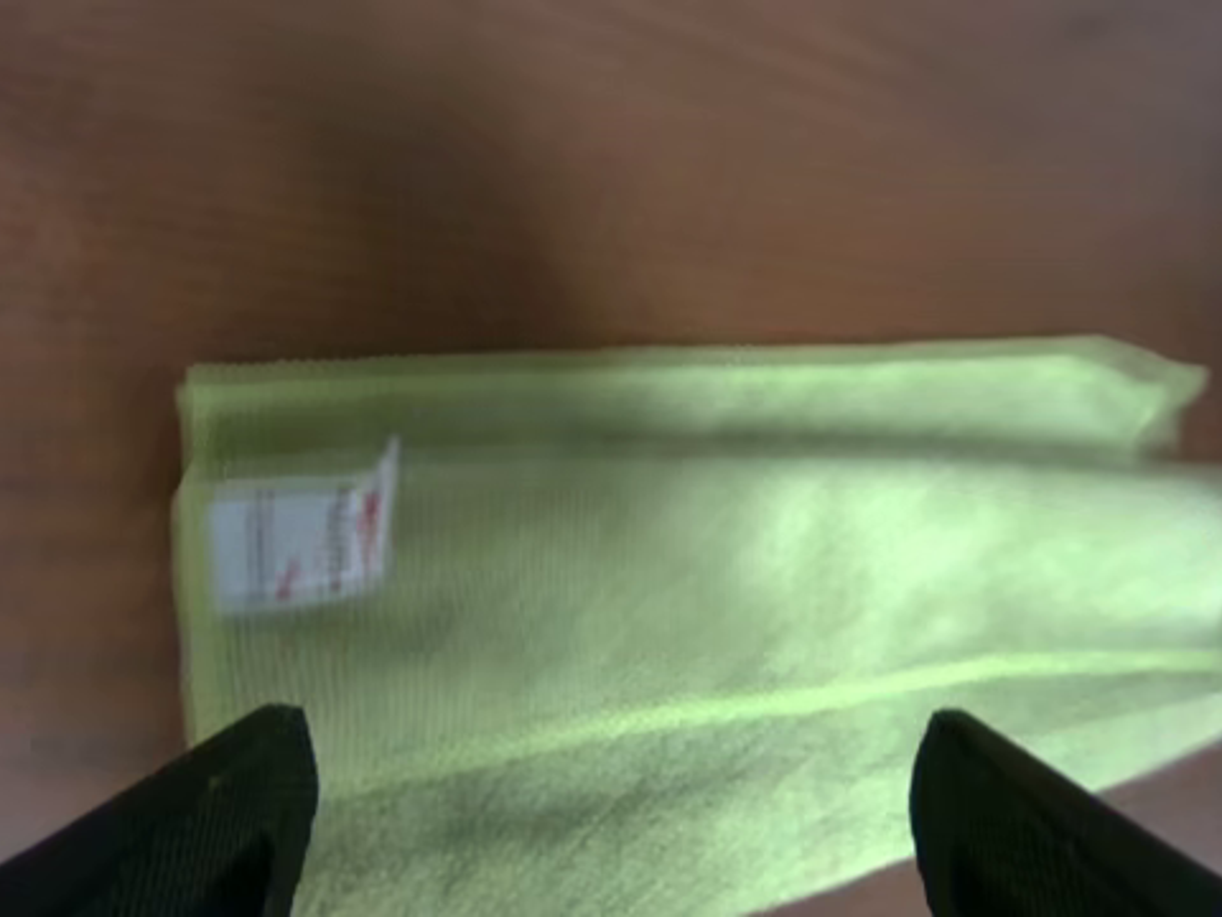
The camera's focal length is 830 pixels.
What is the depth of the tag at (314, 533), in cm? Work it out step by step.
Actual span ≈ 3.4 cm
Opposite edges: (212, 560), (389, 515)
Apparent span = sqrt((389 - 212)^2 + (560 - 515)^2) = 183 px
Distance from the camera = focal length * actual span / apparent span = 830 * 3.4 / 183 = 15.4 cm
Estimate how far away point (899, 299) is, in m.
0.241
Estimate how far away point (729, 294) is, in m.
0.218
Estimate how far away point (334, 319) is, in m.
0.179
